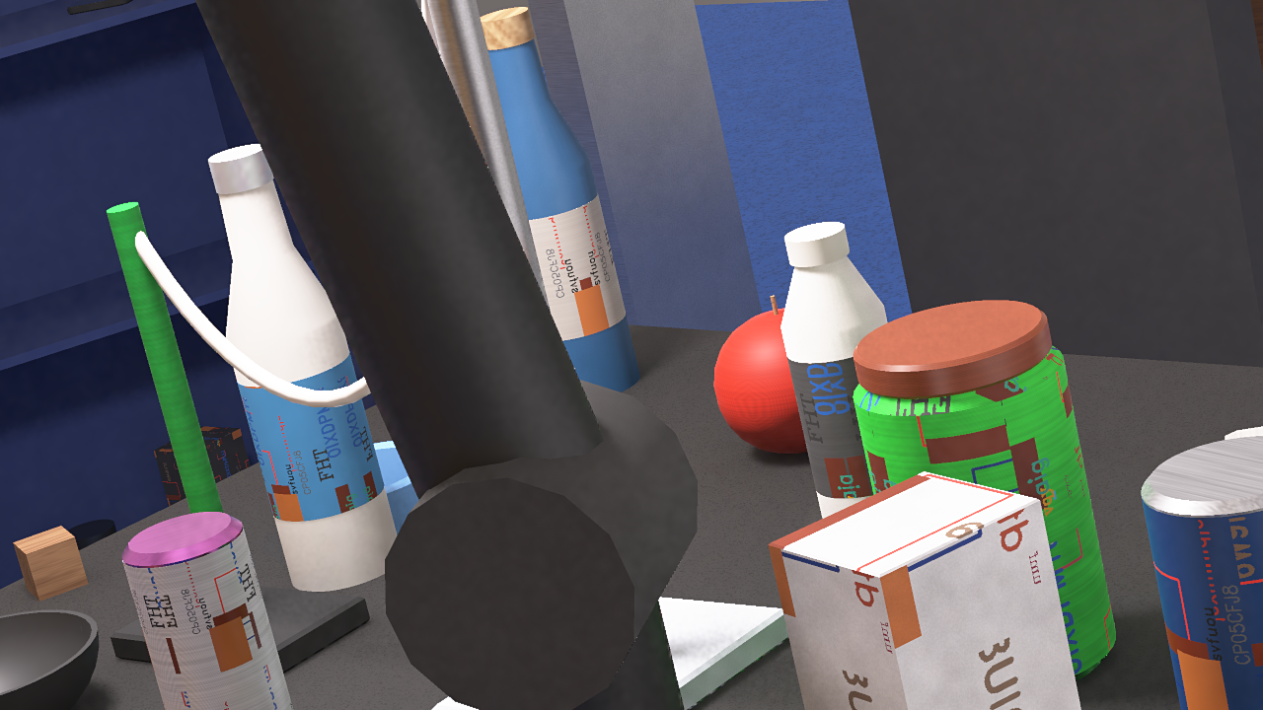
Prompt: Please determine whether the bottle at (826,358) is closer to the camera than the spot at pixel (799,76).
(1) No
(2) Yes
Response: (2) Yes

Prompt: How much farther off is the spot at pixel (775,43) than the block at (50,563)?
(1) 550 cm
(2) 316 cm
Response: (1) 550 cm

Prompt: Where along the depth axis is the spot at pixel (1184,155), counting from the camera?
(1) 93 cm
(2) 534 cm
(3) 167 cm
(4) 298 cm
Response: (4) 298 cm

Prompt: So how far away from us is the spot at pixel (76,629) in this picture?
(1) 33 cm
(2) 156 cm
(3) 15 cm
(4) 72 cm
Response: (2) 156 cm

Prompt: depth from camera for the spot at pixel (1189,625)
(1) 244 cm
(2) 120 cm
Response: (2) 120 cm

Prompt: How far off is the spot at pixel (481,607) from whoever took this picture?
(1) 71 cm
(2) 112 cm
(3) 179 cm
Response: (2) 112 cm

